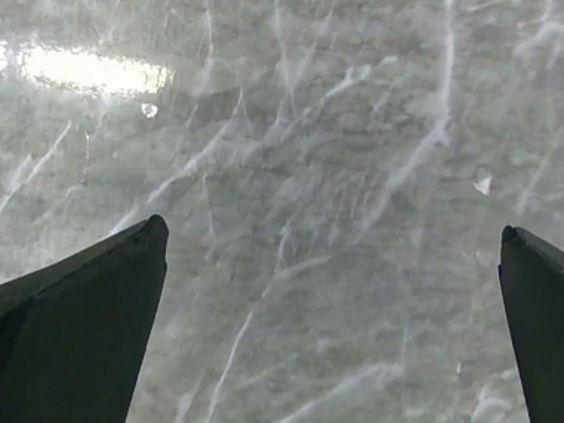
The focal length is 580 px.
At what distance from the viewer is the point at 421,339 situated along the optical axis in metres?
0.316

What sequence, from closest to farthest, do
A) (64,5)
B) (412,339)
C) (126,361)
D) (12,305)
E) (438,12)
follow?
1. (12,305)
2. (126,361)
3. (64,5)
4. (438,12)
5. (412,339)

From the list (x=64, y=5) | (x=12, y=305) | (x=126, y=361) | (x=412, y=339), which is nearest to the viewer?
(x=12, y=305)

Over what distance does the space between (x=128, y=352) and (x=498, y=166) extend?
9.30 inches

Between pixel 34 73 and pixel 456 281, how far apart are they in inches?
9.13

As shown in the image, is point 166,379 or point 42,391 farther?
point 166,379

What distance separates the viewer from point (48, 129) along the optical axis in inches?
10.48

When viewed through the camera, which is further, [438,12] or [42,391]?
[438,12]

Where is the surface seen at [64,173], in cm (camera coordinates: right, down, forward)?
(-9.6, -1.7, 27.1)

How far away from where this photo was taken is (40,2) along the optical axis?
25.6 centimetres

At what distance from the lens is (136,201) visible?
27.8 cm

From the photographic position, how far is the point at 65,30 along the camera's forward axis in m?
0.260

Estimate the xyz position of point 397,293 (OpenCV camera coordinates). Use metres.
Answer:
(0.062, 0.044, 0.309)

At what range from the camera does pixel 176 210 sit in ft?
0.924

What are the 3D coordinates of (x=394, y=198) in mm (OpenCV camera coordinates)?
(59, -7, 299)

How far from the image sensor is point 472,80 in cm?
29.5

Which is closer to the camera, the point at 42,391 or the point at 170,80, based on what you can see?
the point at 42,391

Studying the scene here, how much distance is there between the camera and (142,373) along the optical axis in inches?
11.53

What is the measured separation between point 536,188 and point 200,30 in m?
0.200

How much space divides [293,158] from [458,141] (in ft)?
0.294

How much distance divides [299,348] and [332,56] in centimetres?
14.9

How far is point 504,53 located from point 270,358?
20.2 centimetres

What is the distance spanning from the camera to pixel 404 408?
1.056 feet
